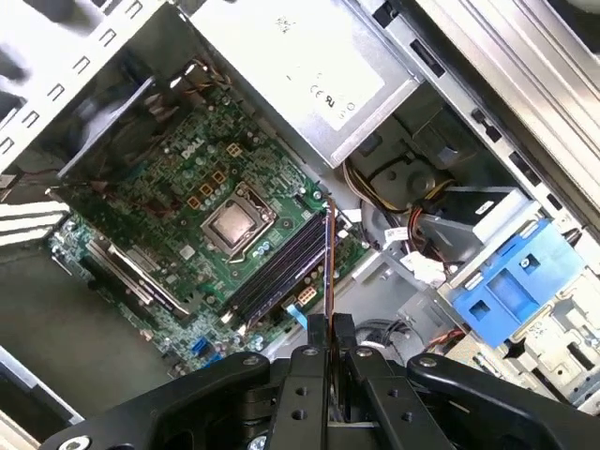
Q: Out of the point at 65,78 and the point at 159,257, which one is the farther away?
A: the point at 159,257
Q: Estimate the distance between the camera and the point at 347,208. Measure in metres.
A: 0.391 m
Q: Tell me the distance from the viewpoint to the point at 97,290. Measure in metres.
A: 0.388 m
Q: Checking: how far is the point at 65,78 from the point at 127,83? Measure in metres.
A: 0.034 m
